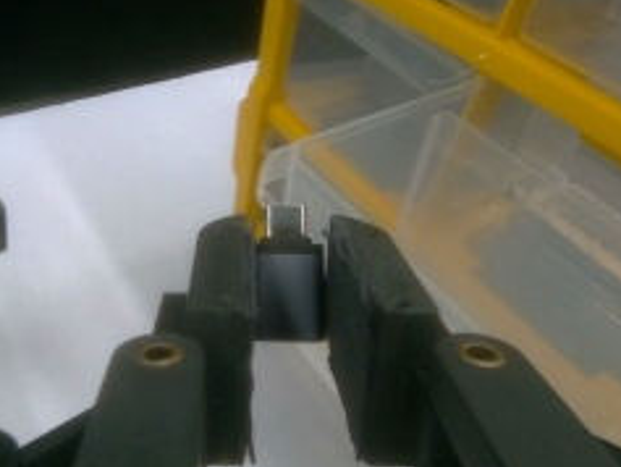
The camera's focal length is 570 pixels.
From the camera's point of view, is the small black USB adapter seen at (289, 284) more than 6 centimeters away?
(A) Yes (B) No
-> A
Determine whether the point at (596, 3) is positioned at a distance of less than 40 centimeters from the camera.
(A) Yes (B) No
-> A
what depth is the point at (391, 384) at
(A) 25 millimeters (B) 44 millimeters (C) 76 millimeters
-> C
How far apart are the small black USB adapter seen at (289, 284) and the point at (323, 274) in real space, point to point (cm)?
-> 0.7 centimeters
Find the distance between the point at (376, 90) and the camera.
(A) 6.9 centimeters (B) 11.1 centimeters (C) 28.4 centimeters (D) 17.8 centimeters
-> C
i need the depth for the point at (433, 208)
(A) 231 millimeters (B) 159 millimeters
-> A
